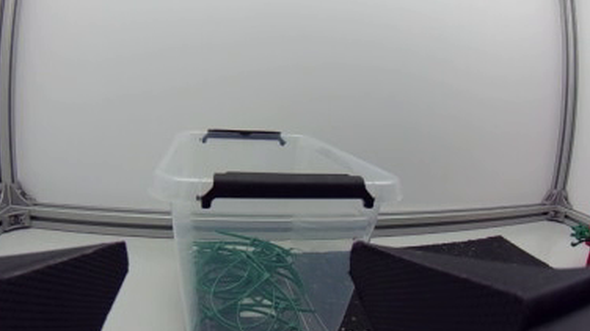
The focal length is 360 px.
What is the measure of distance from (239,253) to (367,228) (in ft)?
0.322

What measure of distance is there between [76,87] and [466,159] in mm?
812

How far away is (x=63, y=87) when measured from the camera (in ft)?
1.705

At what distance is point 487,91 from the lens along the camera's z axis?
726 millimetres

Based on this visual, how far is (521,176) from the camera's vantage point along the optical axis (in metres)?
0.805

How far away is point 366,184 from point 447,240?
0.506 metres

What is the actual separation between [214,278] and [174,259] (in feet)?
0.907

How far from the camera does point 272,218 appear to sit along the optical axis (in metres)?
0.242

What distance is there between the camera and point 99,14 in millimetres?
510

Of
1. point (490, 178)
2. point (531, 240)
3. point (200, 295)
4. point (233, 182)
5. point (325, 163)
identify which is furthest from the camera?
point (490, 178)

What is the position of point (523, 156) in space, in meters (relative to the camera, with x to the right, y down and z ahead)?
(0.602, -0.019, 0.793)

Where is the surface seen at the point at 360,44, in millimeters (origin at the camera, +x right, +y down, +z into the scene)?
(127, -223, 633)

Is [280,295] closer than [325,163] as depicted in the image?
Yes

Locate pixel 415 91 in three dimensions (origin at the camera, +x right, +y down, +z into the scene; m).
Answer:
(0.245, -0.145, 0.679)

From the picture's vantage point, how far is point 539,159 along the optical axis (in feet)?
2.670

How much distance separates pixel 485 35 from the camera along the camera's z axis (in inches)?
27.53

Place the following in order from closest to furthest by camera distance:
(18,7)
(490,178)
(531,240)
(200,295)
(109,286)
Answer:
(109,286)
(200,295)
(18,7)
(531,240)
(490,178)

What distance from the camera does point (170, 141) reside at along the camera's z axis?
1.918 feet

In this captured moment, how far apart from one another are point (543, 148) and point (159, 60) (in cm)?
97.0

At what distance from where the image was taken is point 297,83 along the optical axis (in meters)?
0.620

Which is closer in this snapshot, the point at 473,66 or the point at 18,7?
the point at 18,7

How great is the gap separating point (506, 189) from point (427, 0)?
1.624ft
